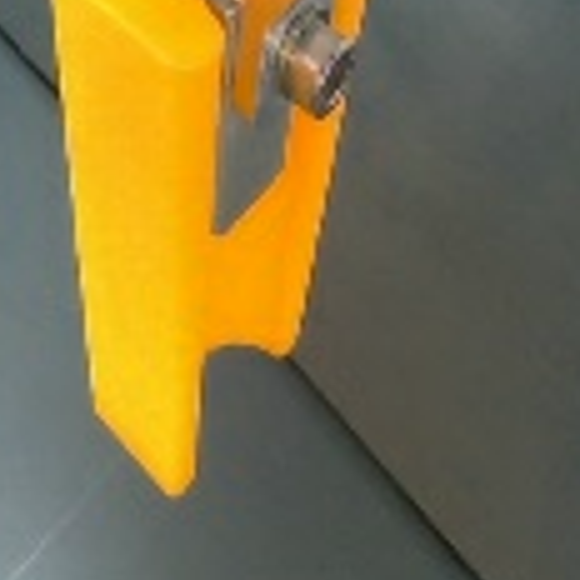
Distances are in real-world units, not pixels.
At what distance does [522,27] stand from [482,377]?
0.108m

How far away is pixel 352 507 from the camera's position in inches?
14.22

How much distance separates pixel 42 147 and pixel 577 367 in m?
0.278

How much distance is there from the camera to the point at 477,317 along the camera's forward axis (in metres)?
0.344

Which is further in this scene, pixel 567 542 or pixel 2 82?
pixel 2 82

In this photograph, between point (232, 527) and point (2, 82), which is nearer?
point (232, 527)

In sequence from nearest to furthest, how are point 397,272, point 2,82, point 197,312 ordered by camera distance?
point 197,312 < point 397,272 < point 2,82

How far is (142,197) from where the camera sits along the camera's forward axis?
0.129 metres

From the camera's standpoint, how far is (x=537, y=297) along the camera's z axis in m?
0.334

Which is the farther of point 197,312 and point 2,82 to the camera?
point 2,82

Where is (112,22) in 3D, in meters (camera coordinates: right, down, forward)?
(-0.026, -0.029, 0.111)

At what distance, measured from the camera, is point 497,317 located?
13.41 inches

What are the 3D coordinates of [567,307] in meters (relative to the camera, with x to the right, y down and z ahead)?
(0.107, 0.005, 0.330)

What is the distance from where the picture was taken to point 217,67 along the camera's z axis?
112mm

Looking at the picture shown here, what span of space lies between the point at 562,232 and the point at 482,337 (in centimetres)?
4.4

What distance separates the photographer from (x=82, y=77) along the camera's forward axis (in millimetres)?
122

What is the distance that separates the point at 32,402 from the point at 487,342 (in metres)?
0.204

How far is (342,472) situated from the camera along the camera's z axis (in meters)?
0.368

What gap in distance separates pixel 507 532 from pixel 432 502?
0.031 metres

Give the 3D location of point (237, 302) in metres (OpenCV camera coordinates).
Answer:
(-0.013, 0.002, 0.184)

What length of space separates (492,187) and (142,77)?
0.249 metres

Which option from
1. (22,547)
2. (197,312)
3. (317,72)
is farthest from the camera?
(22,547)

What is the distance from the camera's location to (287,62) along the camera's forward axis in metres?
0.117
